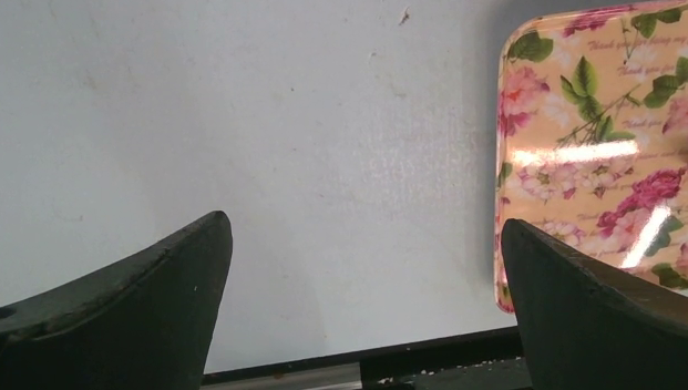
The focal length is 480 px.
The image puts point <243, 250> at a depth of 12.8 inches.
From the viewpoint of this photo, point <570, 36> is 10.2 inches away.
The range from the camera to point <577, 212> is 12.5 inches.
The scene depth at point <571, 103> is 10.9 inches.
